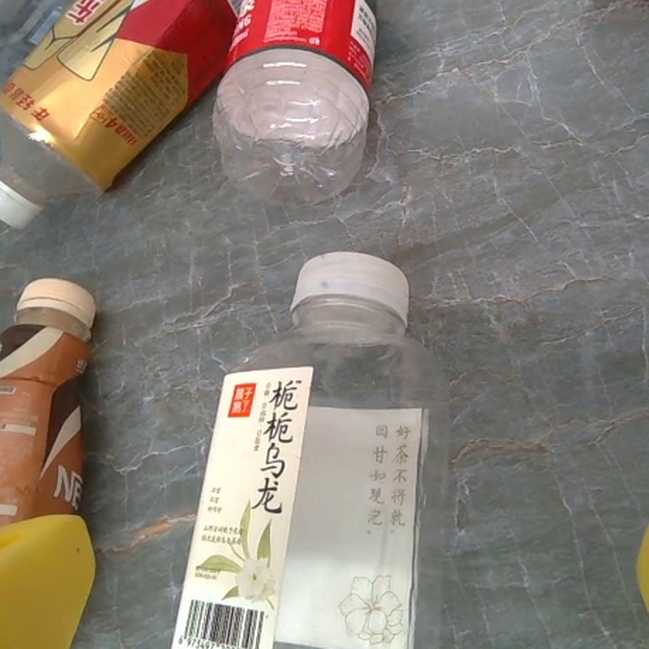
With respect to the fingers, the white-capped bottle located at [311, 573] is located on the left.
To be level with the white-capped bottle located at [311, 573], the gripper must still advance 4.2 cm.
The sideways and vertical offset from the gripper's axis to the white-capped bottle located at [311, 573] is 1.5 cm to the left and 5.6 cm down.
